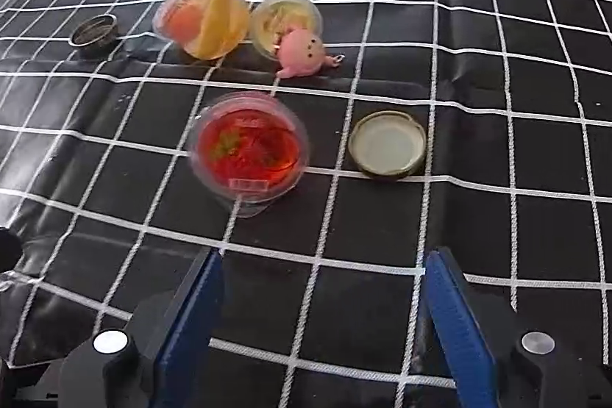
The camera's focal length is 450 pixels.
**Using the usual image convention with the origin at the top-left corner, which has a greater row index: the red jelly cup located at (249,151) or the orange fruit cup located at (204,13)?**
the red jelly cup

**Measuring horizontal pixel position from the image's left edge, is the jar lid nearer to that edge than the orange fruit cup located at (204,13)?**
no

**Numbering the items starting from the image's left edge, which gets number 1, the red jelly cup located at (249,151) or the jar lid?**
the red jelly cup

